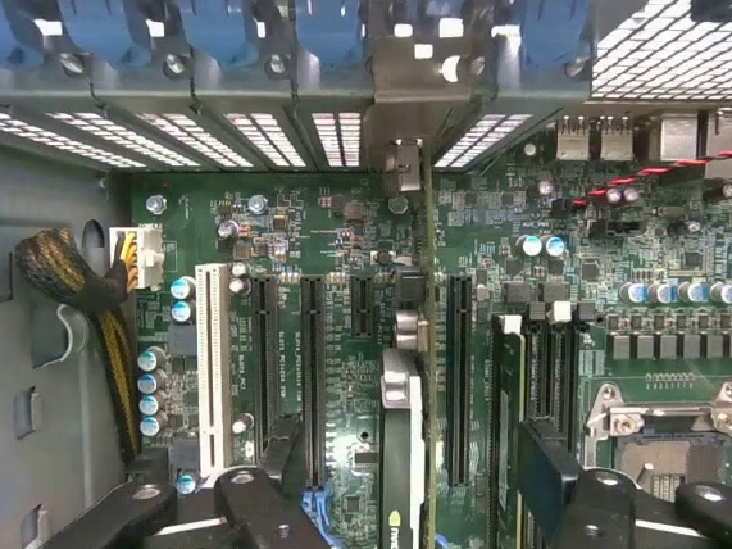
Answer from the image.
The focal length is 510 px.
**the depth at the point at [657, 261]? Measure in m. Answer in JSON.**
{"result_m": 0.215}

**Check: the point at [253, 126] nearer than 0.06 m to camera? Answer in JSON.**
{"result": false}

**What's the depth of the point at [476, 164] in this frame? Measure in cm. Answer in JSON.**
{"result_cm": 19.8}

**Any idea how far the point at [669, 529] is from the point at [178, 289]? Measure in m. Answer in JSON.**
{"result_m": 0.181}

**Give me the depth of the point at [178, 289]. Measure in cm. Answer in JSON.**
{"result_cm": 20.7}

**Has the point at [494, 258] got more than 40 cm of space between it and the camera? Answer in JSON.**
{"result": false}

